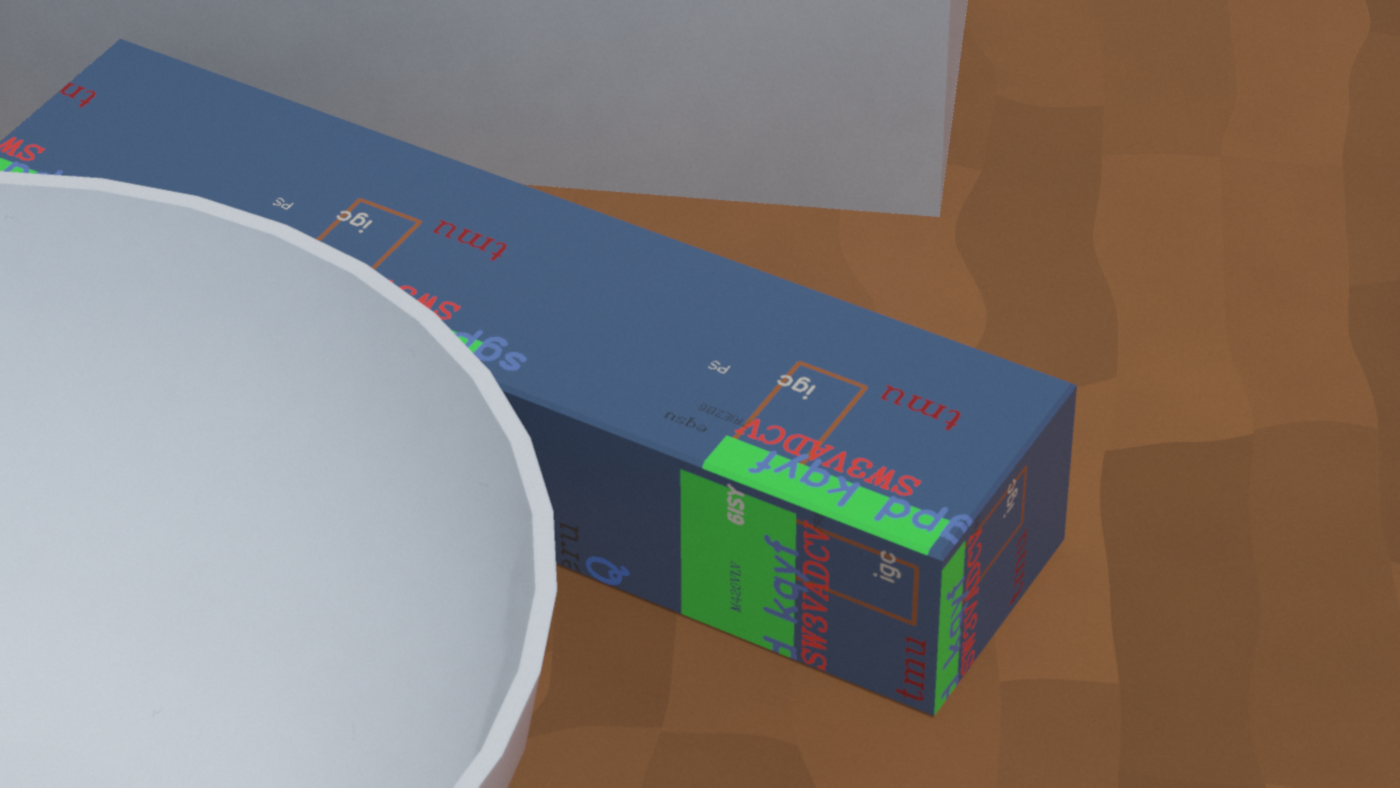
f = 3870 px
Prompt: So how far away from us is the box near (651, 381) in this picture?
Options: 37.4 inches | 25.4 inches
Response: 25.4 inches

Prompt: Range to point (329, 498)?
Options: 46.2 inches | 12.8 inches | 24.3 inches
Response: 24.3 inches

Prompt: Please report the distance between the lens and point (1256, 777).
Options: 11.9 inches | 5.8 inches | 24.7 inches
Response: 24.7 inches

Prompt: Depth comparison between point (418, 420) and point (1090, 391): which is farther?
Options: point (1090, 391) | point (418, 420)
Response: point (1090, 391)

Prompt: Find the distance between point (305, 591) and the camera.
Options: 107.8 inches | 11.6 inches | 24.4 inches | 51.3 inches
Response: 24.4 inches

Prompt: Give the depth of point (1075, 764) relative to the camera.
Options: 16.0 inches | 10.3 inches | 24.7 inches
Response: 24.7 inches

